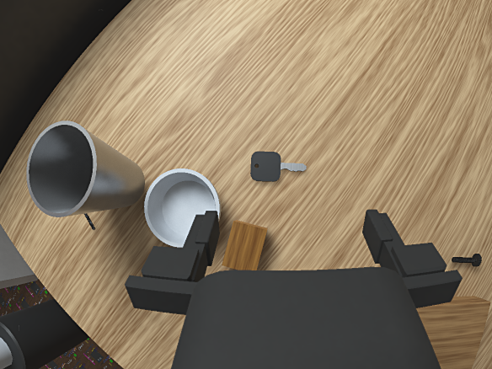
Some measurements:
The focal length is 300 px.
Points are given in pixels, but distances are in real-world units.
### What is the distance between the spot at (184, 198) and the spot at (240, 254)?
Roughly 3.0 inches

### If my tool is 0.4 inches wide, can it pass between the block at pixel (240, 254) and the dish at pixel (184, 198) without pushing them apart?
Yes

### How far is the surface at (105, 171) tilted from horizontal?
Roughly 84°

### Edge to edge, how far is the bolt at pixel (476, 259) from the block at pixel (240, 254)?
Roughly 7.7 inches

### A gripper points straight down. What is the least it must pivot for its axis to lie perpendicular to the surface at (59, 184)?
Roughly 84°

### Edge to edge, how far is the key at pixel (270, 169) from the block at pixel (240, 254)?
Roughly 1.6 inches

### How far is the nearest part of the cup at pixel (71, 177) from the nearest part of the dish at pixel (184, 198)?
Roughly 0.5 inches

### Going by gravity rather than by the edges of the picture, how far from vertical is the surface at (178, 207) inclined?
Roughly 90°

